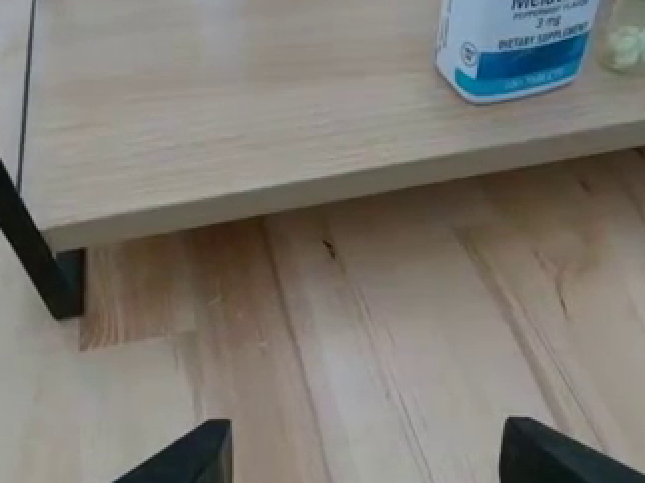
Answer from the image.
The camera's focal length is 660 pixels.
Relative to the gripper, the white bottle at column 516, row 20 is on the right.
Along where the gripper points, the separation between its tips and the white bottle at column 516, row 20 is 0.146 m.
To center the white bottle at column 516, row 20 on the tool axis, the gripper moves 0.055 m right and 0.078 m up.
